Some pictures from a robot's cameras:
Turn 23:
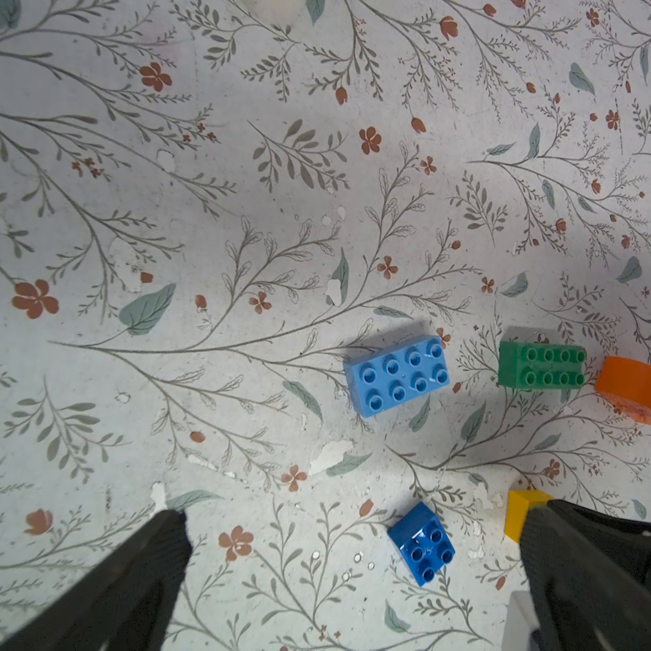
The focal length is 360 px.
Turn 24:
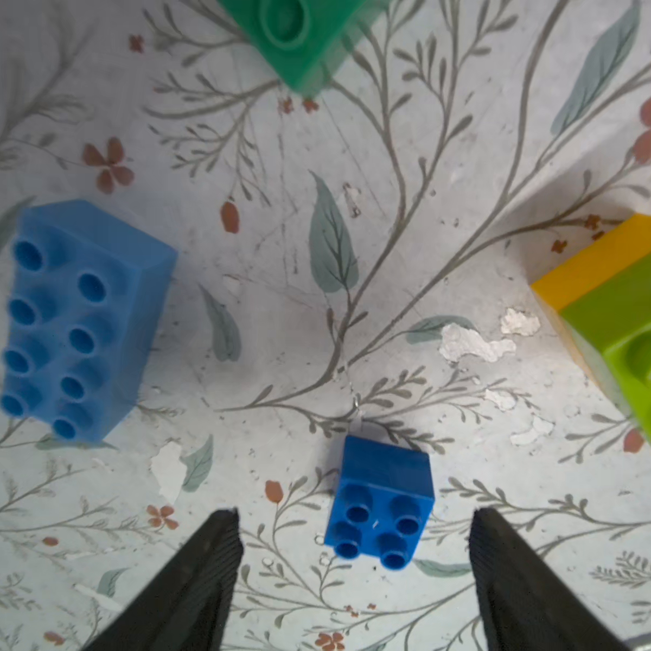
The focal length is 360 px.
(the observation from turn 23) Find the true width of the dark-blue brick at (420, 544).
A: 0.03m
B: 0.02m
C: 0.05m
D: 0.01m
A
